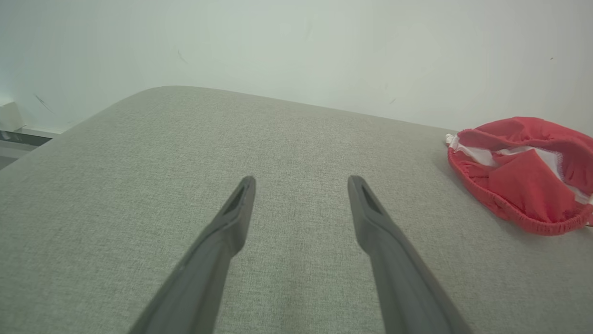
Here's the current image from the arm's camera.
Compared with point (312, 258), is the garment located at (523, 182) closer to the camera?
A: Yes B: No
B
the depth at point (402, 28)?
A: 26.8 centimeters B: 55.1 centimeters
B
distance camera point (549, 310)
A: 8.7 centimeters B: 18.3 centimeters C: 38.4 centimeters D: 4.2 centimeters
B
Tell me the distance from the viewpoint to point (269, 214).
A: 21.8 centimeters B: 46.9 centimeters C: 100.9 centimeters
A
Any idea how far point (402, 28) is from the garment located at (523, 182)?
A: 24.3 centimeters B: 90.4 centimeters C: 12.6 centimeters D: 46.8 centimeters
D
